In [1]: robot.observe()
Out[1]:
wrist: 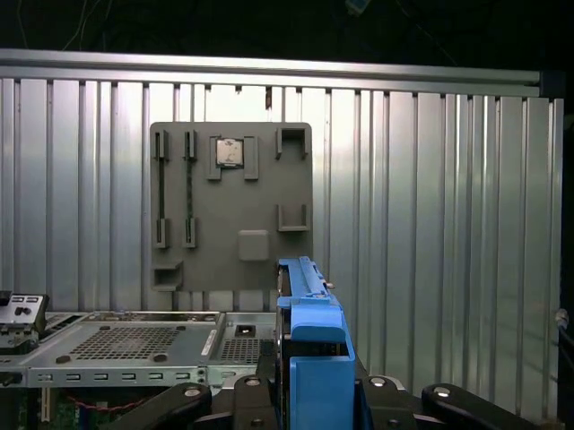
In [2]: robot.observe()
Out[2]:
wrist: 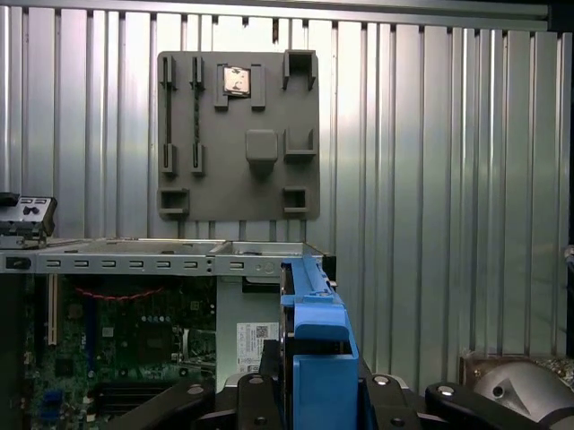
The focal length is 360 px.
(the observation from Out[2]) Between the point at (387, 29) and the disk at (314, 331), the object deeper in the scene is the point at (387, 29).
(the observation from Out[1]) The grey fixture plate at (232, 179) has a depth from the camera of 45.3 centimeters.
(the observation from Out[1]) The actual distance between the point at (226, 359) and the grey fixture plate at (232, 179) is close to 22.6 centimeters.
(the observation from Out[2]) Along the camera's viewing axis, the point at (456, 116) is 48.1 centimeters out.
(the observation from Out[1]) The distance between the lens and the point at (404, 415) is 8.9 centimeters.
